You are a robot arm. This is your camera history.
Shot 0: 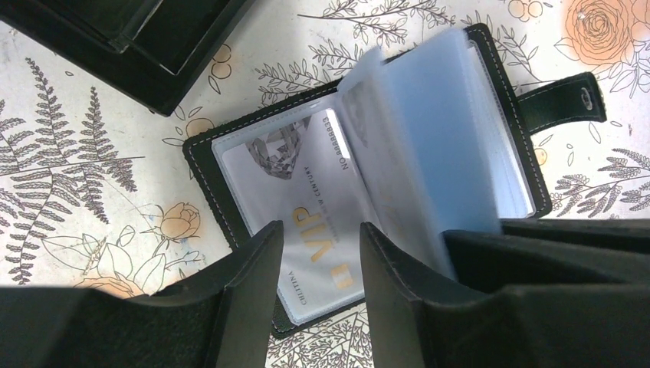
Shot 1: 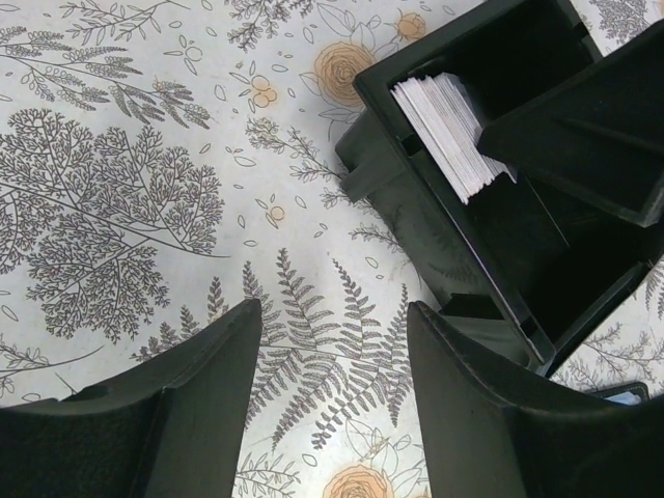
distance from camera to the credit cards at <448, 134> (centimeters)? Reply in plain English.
It's roughly 18.5 cm from the lens.
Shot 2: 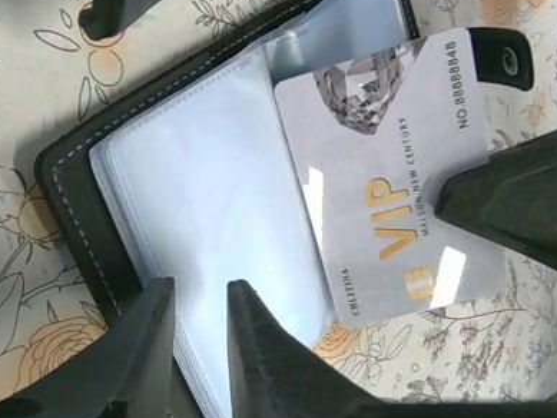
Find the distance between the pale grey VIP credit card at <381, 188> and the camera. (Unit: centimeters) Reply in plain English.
18.6 cm or so.
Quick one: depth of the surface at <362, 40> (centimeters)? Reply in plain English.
Maybe 20.1 cm.
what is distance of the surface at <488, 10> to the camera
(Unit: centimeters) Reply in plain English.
The surface at <488, 10> sits about 28.4 cm away.
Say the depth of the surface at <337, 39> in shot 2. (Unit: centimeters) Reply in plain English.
19.1 cm or so.
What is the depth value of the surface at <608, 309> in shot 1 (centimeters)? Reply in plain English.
That's 23.6 cm.
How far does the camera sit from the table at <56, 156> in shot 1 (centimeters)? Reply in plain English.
The depth is 21.3 cm.
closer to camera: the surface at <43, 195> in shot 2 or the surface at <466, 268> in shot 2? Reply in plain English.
Going with the surface at <43, 195> in shot 2.
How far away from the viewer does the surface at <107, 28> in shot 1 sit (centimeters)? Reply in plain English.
Looks like 22.6 cm.
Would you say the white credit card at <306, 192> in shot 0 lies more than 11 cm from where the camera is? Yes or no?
Yes
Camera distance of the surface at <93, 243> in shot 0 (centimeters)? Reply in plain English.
Maybe 15.0 cm.
